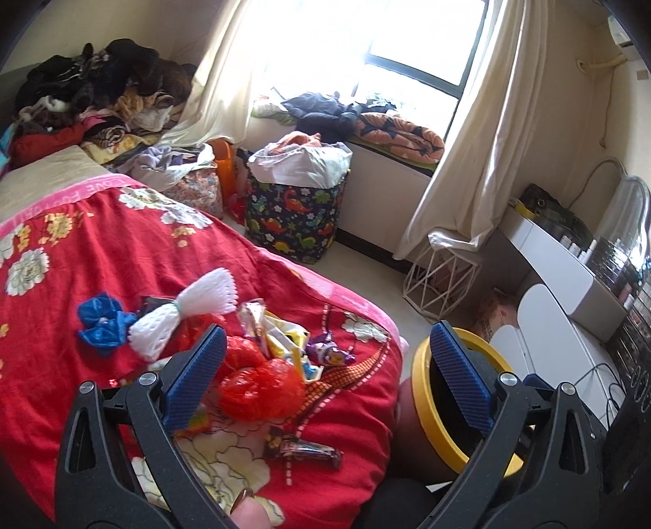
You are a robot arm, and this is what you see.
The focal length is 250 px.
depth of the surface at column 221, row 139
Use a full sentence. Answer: From the lens, the surface at column 221, row 139 is about 1.39 meters away.
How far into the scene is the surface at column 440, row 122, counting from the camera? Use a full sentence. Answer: The surface at column 440, row 122 sits 1.72 meters from the camera.
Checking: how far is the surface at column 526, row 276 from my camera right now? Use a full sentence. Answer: Measured from the camera, the surface at column 526, row 276 is 1.22 meters away.
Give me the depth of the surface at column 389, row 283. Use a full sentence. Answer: The photo places the surface at column 389, row 283 at a depth of 1.48 meters.
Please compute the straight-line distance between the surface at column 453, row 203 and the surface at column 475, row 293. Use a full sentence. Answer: The distance separating the surface at column 453, row 203 and the surface at column 475, row 293 is roughly 0.60 meters.
